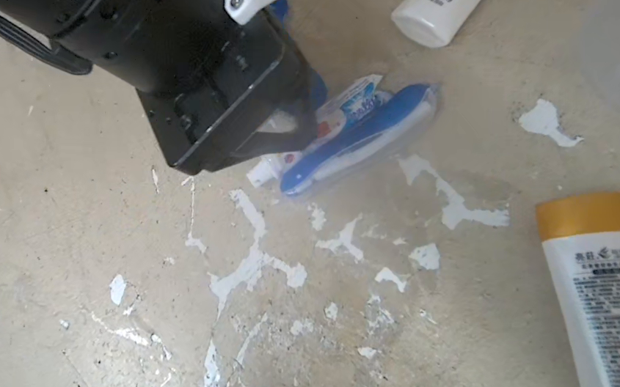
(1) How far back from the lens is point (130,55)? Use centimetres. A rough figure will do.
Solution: 17 centimetres
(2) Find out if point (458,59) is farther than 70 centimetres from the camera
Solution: No
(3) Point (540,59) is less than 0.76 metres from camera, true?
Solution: Yes
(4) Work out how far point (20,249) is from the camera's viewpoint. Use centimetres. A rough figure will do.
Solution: 33 centimetres
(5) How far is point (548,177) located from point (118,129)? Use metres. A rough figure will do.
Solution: 0.27 metres
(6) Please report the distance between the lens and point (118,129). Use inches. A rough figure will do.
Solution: 14 inches
